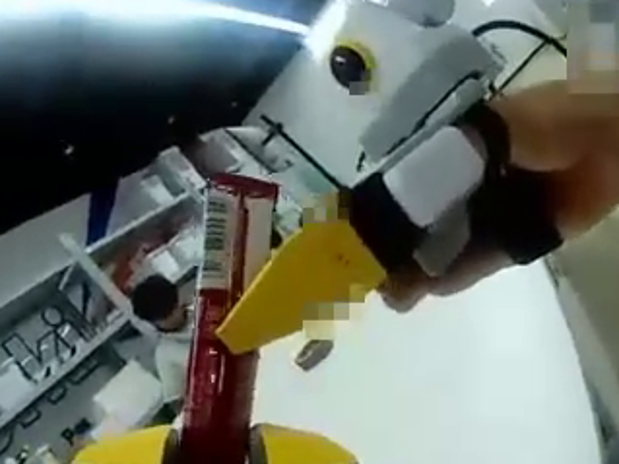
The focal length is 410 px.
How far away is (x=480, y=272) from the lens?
18.9 centimetres

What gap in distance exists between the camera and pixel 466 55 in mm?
172

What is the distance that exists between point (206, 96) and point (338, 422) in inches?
190.80

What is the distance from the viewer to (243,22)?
151.50 inches

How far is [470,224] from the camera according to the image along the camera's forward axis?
0.180 meters

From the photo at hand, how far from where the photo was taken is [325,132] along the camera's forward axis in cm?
585.8

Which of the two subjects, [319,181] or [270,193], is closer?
[270,193]

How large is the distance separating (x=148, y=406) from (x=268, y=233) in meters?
2.573

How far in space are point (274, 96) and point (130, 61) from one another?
315.4 cm

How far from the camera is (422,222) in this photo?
0.135 metres

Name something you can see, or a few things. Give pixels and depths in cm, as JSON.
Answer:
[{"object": "person", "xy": [146, 303], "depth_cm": 155.2}, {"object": "red coffee stick pouch", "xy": [224, 274], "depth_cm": 12.7}]

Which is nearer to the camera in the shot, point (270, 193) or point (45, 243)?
point (270, 193)

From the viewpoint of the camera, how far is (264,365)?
0.971m

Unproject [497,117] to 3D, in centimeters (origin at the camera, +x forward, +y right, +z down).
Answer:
(16.0, 8.4, -4.8)

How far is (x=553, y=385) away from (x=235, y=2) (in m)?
4.340

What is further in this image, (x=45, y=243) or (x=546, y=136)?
(x=45, y=243)

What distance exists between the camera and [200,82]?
14.346 ft

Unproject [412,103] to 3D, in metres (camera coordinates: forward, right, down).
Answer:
(0.184, 0.051, -0.060)
